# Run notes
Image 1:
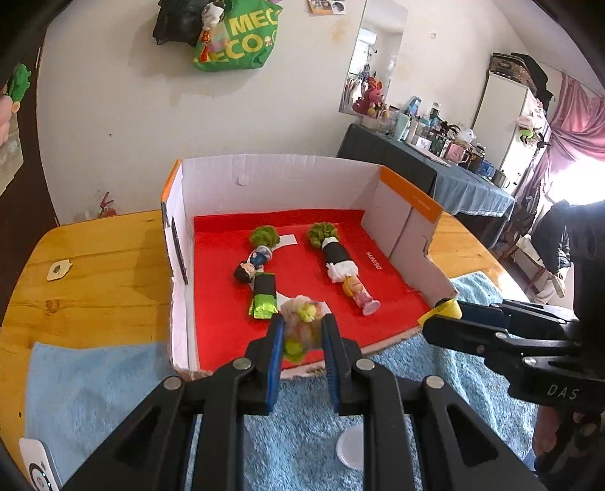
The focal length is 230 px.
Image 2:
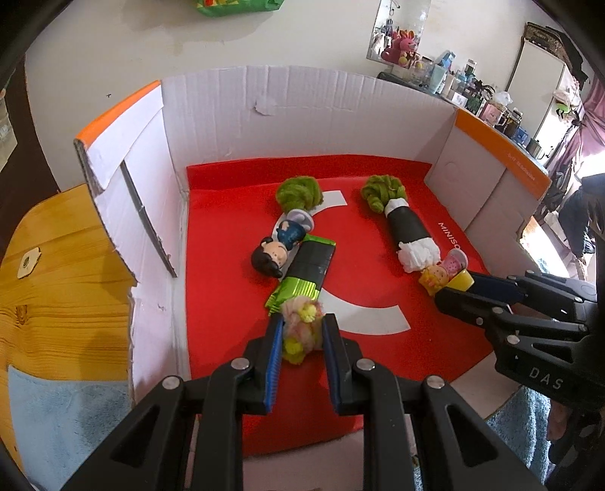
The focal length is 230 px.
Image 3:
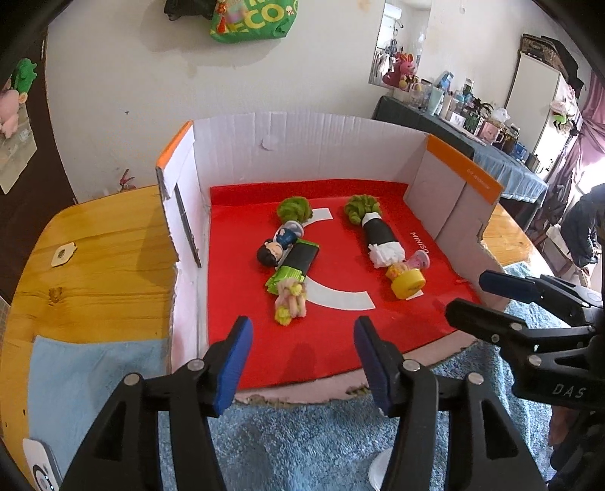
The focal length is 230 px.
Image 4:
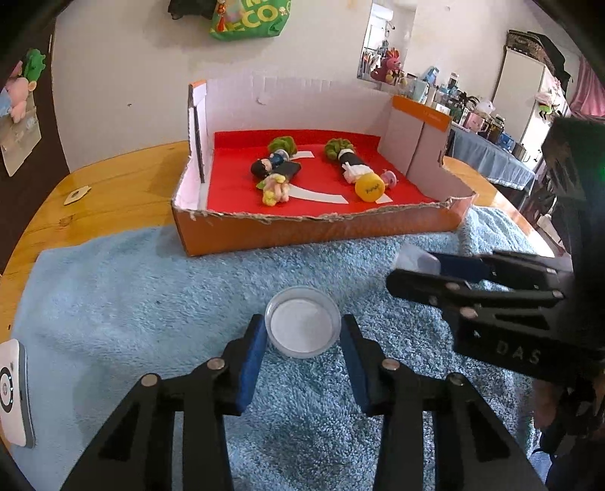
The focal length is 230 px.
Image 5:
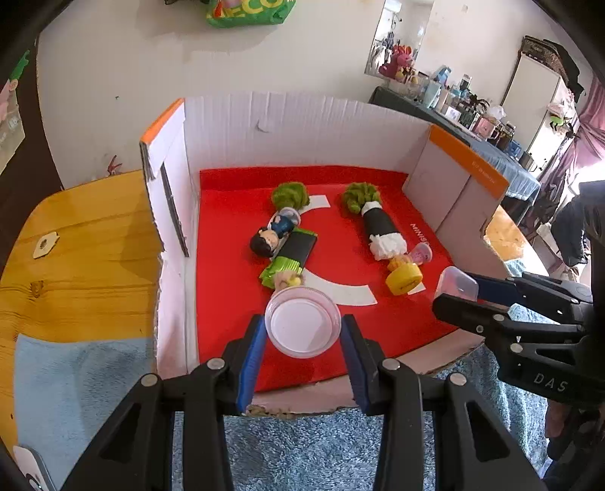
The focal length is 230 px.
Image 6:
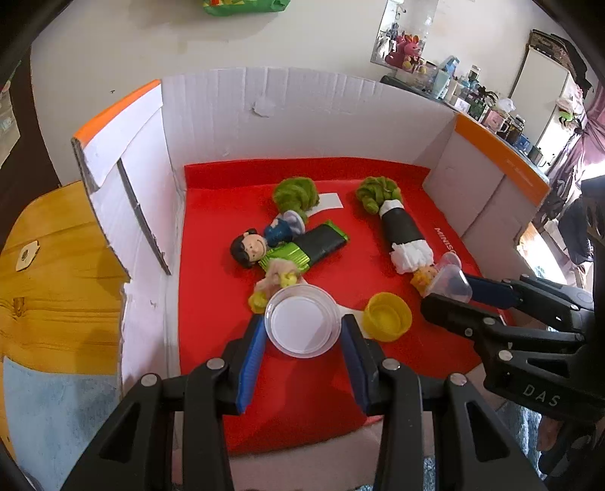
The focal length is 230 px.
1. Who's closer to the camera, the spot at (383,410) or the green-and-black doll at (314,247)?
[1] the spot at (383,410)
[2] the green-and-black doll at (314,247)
[1] the spot at (383,410)
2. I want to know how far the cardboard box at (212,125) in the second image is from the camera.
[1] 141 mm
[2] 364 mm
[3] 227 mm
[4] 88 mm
[1] 141 mm
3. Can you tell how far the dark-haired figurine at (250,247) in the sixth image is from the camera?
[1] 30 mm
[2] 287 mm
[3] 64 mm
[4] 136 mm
[4] 136 mm
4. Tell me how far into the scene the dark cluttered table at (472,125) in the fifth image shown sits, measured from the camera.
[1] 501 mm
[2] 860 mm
[2] 860 mm
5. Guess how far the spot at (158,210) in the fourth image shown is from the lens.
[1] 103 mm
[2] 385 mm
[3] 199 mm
[3] 199 mm
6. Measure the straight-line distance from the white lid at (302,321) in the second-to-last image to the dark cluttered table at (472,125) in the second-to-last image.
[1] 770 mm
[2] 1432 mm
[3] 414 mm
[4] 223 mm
[2] 1432 mm
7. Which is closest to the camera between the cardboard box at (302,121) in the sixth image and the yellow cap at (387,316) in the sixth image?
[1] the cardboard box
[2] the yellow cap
[2] the yellow cap
